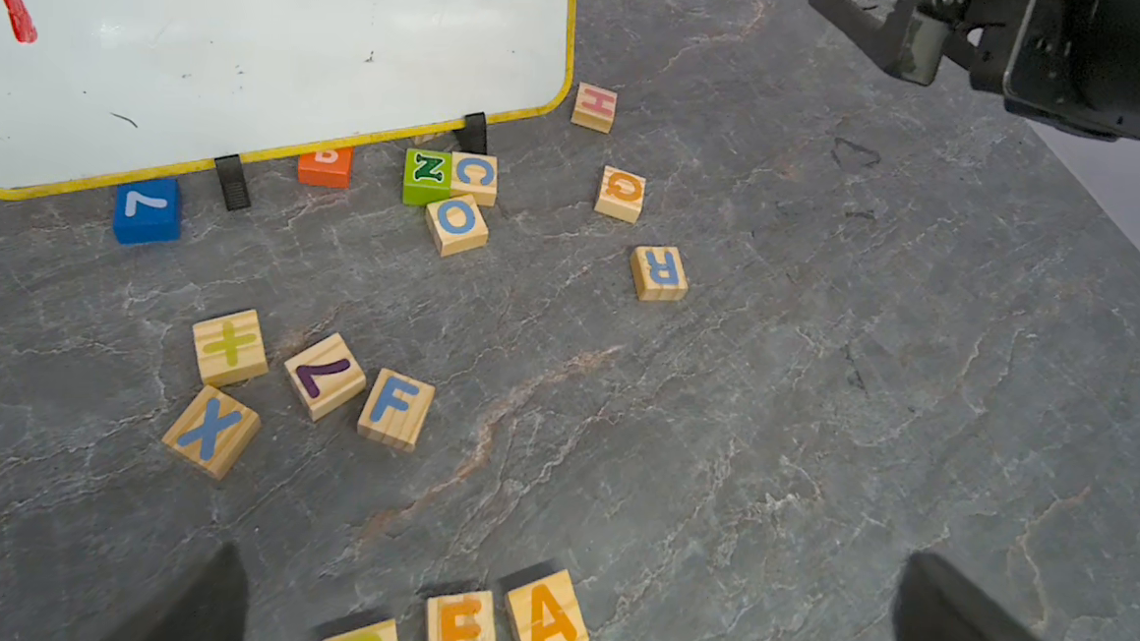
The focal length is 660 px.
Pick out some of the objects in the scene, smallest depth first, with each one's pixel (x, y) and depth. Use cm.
1. wooden letter block: [214, 430]; 30.9 cm
2. wooden letter block: [229, 349]; 33.2 cm
3. wooden letter block: [396, 408]; 33.4 cm
4. wooden letter block: [326, 376]; 33.6 cm
5. blue block: [149, 211]; 36.5 cm
6. wooden letter block: [456, 224]; 40.7 cm
7. wooden letter block: [321, 168]; 40.8 cm
8. green block: [427, 174]; 41.8 cm
9. wooden letter block: [659, 273]; 42.2 cm
10. wooden letter block: [476, 176]; 43.2 cm
11. wooden letter block: [621, 194]; 45.2 cm
12. wooden letter block: [595, 108]; 49.4 cm

